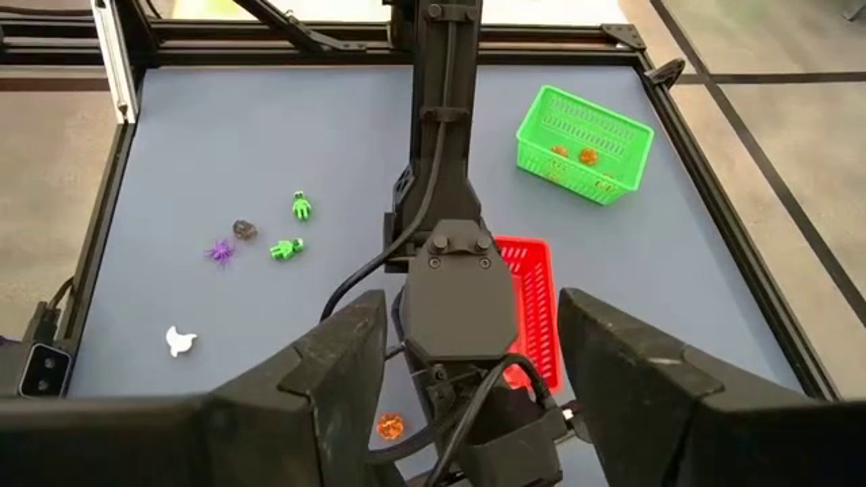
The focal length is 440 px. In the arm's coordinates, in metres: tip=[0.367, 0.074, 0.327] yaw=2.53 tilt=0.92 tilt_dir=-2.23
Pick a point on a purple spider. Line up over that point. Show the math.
Purple spider: at (218, 253)
Spot straight below the gripper: (414, 463)
Offset right in the picture ≈ -0.213 m
Offset up in the picture ≈ 0.195 m
Picture right, in the arm's axes = (cos(yaw), sin(yaw)) = (cos(2.53), sin(2.53)) = (-0.819, 0.574)
Picture up, in the arm's axes = (-sin(yaw), cos(yaw)) = (-0.574, -0.819)
Move = offset right × picture right + offset up × picture up = -0.213 × (-0.819, 0.574) + 0.195 × (-0.574, -0.819) = (0.063, -0.282) m
Goal = tip + move = (0.367, 0.074) + (0.063, -0.282) = (0.430, -0.208) m
Length of the move = √(0.063² + (-0.282)²) = 0.289 m
Already lined up (within 0.02 m)? 0.289 ≥ 0.02, so no
